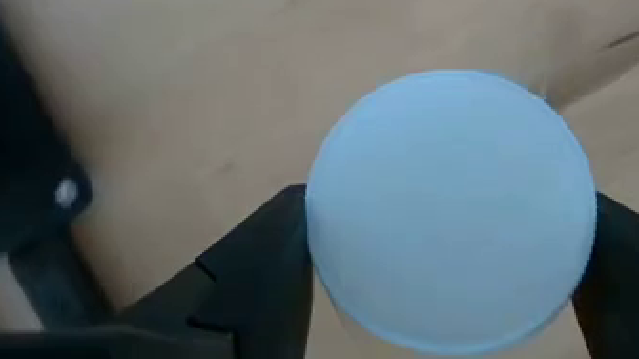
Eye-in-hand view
**Question:** will need to grip the white cap near (449, 180), how wide is it
In centimetres, please. Say it as you would aloud.
**Answer:** Four centimetres

